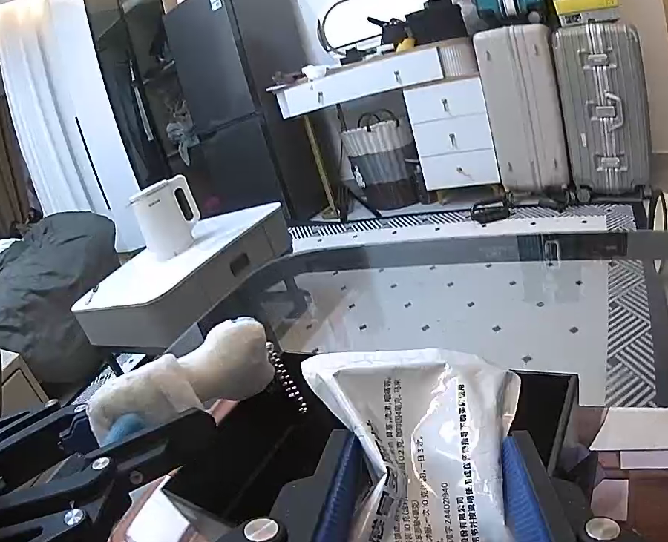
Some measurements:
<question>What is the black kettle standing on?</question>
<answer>The kettle is white, and it's on a small white table.</answer>
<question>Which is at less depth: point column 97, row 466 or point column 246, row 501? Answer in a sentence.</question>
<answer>Of point column 97, row 466 and point column 246, row 501, the shallower in depth is point column 97, row 466.</answer>
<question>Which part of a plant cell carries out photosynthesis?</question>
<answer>The chloroplast</answer>
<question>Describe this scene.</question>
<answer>A gripper with blue-lined fingers holds a printed packet over an open black box, while a second arm on the left holds a pale, plush-looking item with a beaded chain. Behind them is a room with a kettle on a low table, a dark fridge-like cabinet, a white desk with drawers and two upright suitcases. A patterned rug covers part of the floor.</answer>
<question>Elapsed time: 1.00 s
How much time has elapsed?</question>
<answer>The elapsed time is 1.00 s.</answer>
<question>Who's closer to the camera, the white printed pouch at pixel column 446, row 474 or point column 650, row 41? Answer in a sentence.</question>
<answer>Out of the white printed pouch at pixel column 446, row 474 and point column 650, row 41, closest to the camera is the white printed pouch at pixel column 446, row 474.</answer>
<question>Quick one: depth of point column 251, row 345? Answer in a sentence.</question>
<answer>The estimated depth of point column 251, row 345 from the camera is 0.197 metres.</answer>
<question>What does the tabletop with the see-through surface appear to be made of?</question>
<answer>It appears to be made of glass.</answer>
